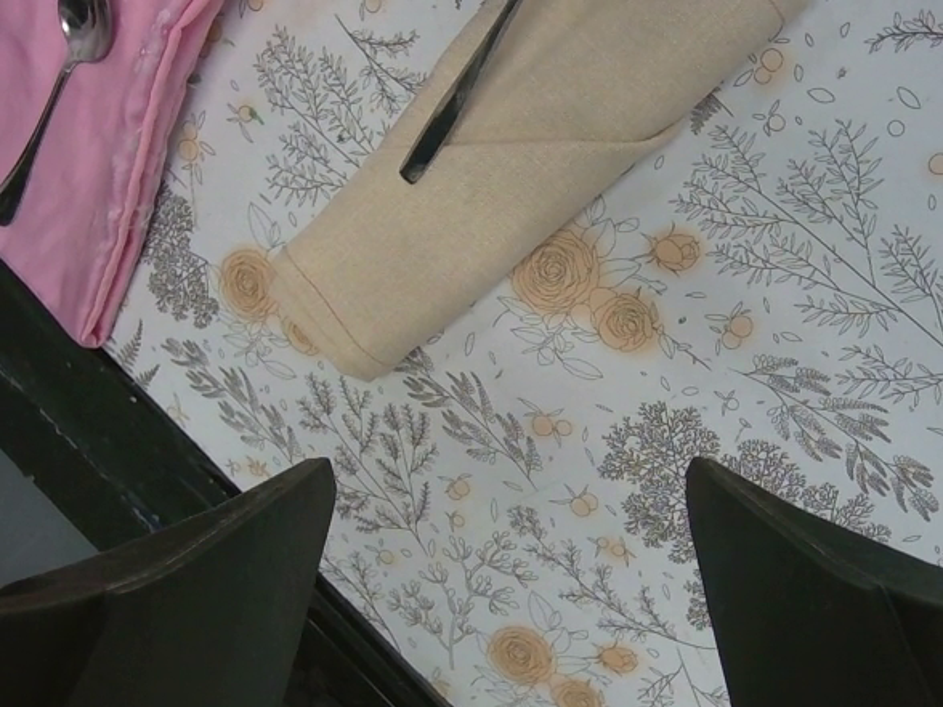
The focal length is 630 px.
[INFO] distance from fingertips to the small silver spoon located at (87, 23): 344 mm
